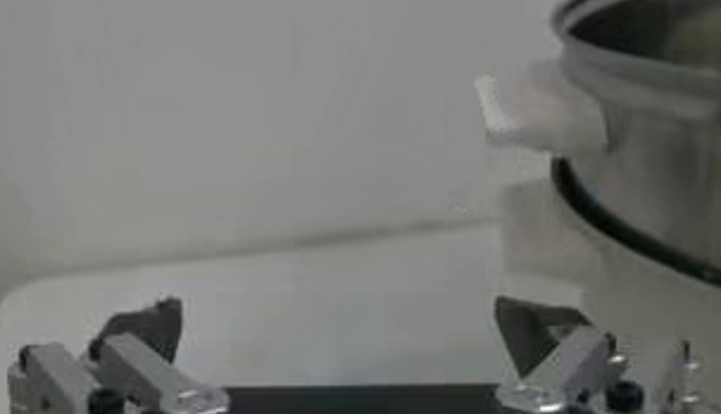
Point (439, 317) appears at a camera distance of 55.1 cm.
The depth of point (588, 205) is 32.5 cm.
The estimated depth of point (320, 115) from the camera is 63.7 cm.
Looking through the camera, point (179, 239) is about 67.5 cm away.
When point (474, 184) and point (372, 372) are compared by camera distance, the farther is point (474, 184).
The estimated depth of point (241, 367) from the camera is 52.0 cm.
The estimated distance from point (241, 367) to point (439, 317) is 13.8 cm.
